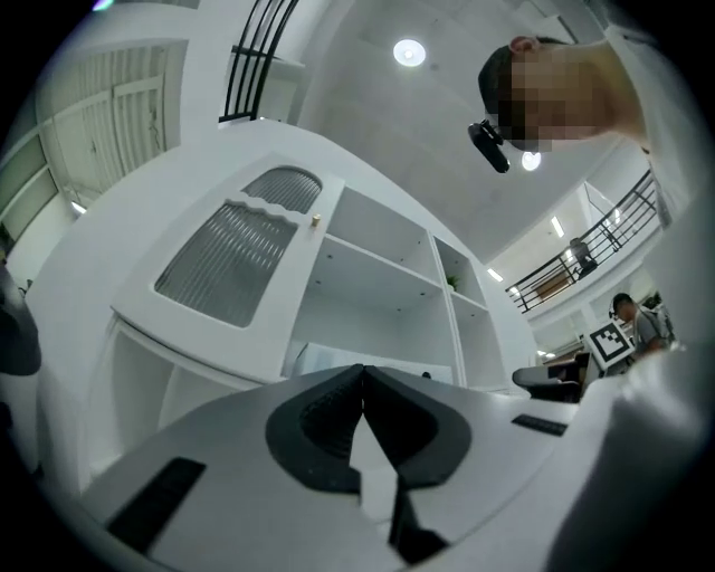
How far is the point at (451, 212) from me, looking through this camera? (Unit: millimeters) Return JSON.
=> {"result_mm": 3055}
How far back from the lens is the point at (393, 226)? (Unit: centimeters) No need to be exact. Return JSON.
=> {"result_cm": 68}
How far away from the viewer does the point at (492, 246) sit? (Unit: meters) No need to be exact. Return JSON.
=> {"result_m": 3.27}
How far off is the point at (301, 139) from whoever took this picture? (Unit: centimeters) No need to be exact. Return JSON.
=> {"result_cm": 140}
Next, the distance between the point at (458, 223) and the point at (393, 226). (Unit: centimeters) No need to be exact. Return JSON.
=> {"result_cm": 332}
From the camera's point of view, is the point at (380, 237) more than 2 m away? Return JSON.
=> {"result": false}
